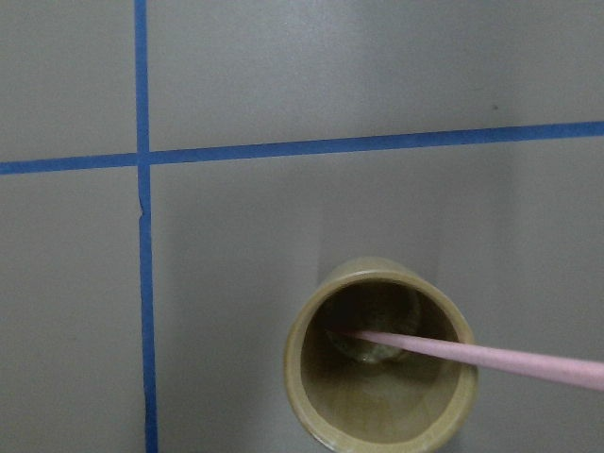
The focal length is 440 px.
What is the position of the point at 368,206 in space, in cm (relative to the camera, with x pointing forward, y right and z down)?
(31.3, 4.7, -1.4)

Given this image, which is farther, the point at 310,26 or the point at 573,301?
the point at 310,26

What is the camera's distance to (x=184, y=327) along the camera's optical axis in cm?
33.1

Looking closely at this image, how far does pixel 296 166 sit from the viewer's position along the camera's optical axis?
320 millimetres

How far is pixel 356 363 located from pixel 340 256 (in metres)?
0.075

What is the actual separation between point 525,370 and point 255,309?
21.0 centimetres

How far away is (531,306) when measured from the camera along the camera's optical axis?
0.977ft

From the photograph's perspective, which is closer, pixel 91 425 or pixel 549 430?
pixel 549 430

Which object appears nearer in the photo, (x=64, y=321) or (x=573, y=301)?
(x=573, y=301)

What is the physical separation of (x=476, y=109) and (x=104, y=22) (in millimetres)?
289

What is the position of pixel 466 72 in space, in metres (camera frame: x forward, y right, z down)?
(0.304, 0.114, -0.107)

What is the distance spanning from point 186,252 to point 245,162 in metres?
0.082

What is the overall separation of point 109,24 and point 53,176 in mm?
128

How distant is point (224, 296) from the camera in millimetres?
327

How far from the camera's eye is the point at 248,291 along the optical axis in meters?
0.325

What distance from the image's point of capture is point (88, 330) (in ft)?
1.123

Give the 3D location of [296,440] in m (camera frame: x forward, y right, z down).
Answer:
(0.320, -0.005, 0.158)

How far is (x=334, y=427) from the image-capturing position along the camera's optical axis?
193mm

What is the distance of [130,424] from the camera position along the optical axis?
33.7 centimetres

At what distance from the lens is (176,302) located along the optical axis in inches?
13.08

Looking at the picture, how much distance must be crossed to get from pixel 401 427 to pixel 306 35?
264 mm
